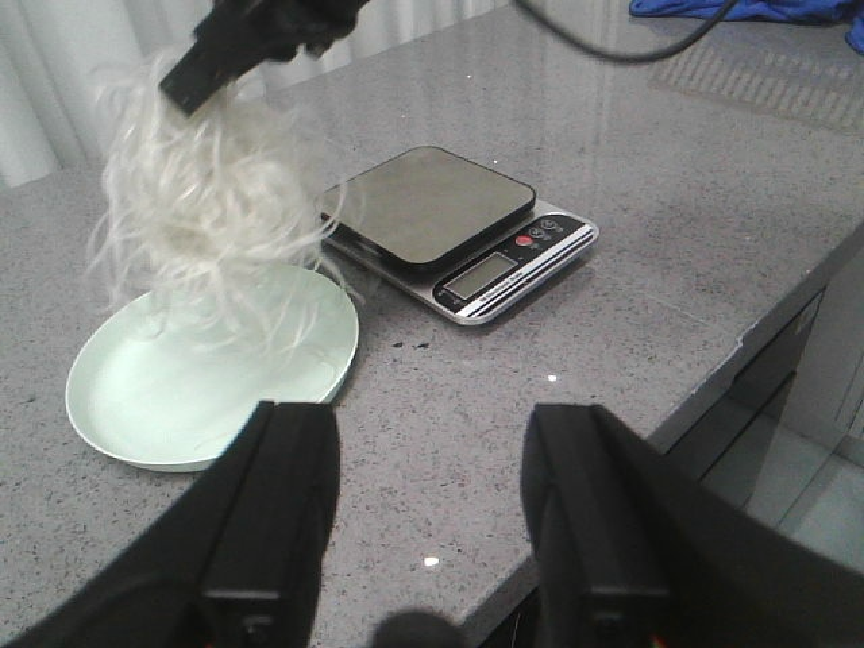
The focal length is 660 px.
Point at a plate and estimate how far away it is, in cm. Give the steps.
Position in the image: (159, 401)
Endpoints: (79, 434), (341, 289)
Size in pixels = sqrt((341 - 79)^2 + (434 - 289)^2) = 299 px
Physical size ≈ 18.0 cm
Depth = focal length * physical size / size in pixels = 660 * 18.0 / 299 = 39.7 cm
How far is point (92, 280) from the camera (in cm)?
54.0
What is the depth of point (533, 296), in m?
0.475
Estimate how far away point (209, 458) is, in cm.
36.1
